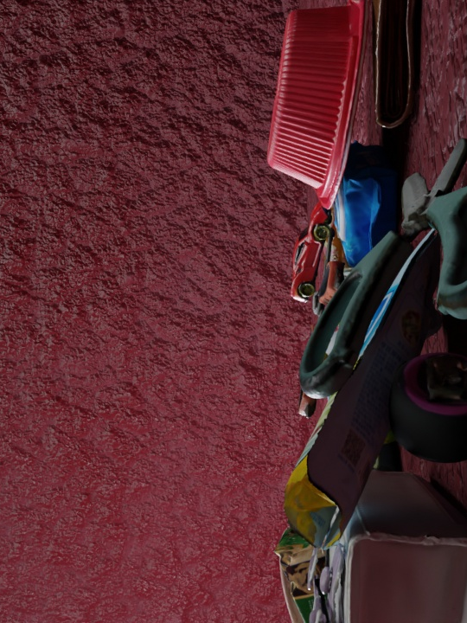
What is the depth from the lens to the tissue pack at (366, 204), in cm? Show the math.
Opposite edges: (356, 141), (356, 264)
True span across the line of sight ≈ 11.8 cm
Span in the image = 264 - 141 = 123 px
Focal length ≈ 790 px
Distance from the camera = focal length · true span / span in the image = 790 · 11.8 / 123 = 75.8 cm
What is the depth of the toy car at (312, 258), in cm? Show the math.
Opposite edges: (319, 203), (300, 302)
True span across the line of sight ≈ 10.0 cm
Span in the image = √((319 - 300)² + (302 - 203)²) = 101 px
Distance from the camera = focal length · true span / span in the image = 790 · 10.0 / 101 = 78.2 cm
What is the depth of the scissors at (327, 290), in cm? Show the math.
Opposite edges: (338, 238), (301, 416)
True span across the line of sight ≈ 17.9 cm
Span in the image = √((338 - 301)² + (416 - 238)²) = 182 px
Distance from the camera = focal length · true span / span in the image = 790 · 17.9 / 182 = 77.7 cm
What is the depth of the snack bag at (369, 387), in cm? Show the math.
Opposite edges: (438, 236), (294, 530)
True span across the line of sight ≈ 19.2 cm
Span in the image = √((438 - 294)² + (530 - 236)²) = 327 px
Distance from the camera = focal length · true span / span in the image = 790 · 19.2 / 327 = 46.4 cm
